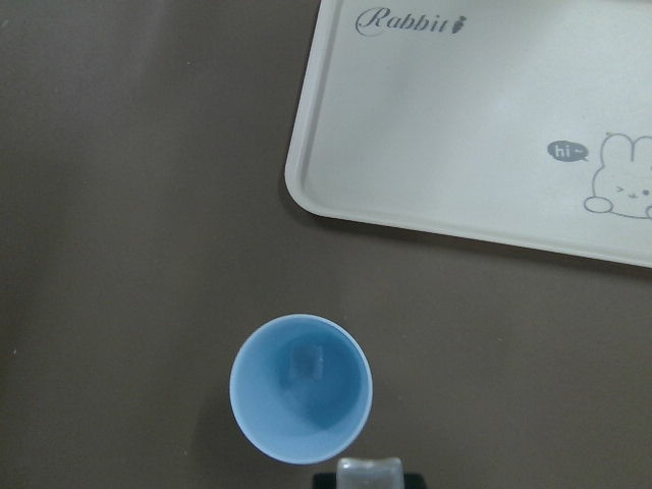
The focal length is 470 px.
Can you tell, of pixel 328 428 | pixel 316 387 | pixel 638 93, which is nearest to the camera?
pixel 328 428

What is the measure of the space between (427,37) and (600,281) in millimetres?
227

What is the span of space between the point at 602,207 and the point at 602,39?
0.443 feet

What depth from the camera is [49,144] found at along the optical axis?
39.6 cm

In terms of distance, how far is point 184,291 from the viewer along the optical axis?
14.01 inches

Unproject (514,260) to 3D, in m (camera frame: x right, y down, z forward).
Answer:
(0.133, 0.012, 0.334)

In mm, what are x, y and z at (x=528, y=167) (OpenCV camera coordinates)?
(148, -55, 346)

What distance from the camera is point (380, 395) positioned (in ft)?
1.065

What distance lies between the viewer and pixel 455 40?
375 millimetres

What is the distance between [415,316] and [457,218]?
0.078m

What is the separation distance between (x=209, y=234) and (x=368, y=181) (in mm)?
129

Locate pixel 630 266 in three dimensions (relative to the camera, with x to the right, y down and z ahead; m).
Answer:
(0.209, 0.016, 0.324)

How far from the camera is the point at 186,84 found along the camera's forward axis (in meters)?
0.394

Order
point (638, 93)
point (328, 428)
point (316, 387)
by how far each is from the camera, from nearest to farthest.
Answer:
point (328, 428)
point (316, 387)
point (638, 93)

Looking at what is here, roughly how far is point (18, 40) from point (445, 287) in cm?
43.1

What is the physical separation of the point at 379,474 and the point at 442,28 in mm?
346

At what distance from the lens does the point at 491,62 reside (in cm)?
36.7

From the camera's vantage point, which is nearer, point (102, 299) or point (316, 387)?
point (316, 387)

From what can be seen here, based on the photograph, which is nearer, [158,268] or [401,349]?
[401,349]

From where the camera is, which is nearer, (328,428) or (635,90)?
(328,428)

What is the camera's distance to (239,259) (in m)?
0.357

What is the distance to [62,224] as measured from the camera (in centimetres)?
37.9

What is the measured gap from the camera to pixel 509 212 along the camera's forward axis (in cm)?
34.1
